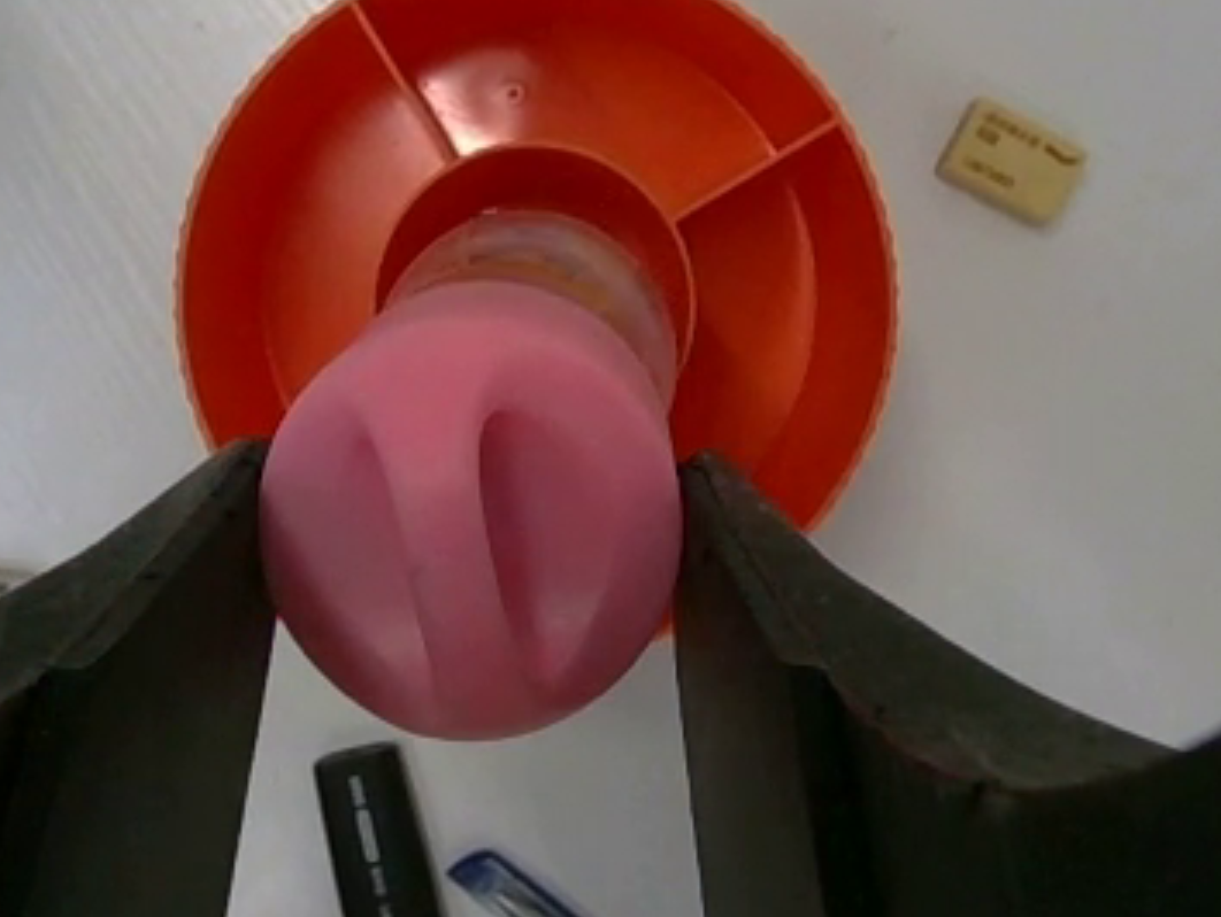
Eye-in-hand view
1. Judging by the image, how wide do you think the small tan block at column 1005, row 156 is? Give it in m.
0.034 metres
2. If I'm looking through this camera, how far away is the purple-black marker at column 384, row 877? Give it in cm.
36.5 centimetres
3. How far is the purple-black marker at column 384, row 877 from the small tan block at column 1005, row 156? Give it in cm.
25.6 centimetres
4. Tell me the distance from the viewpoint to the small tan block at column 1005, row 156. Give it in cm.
35.9 centimetres
